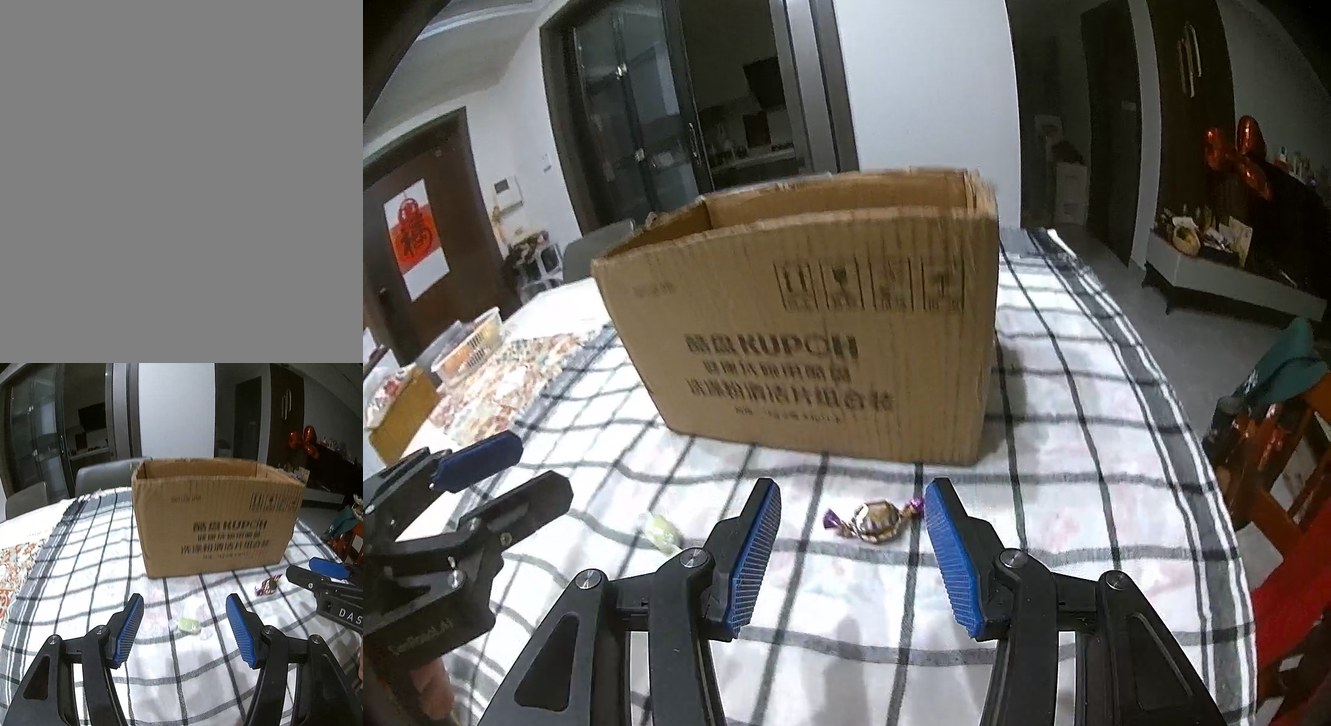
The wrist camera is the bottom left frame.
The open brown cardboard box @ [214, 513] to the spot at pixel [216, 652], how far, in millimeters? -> about 164 mm
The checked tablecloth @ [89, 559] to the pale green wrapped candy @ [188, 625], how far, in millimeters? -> about 232 mm
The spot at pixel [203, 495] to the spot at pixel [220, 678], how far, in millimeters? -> about 204 mm
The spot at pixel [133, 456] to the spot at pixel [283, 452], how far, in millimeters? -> about 2138 mm
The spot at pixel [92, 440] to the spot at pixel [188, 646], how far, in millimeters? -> about 3870 mm
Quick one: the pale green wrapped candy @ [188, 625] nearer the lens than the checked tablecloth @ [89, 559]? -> yes
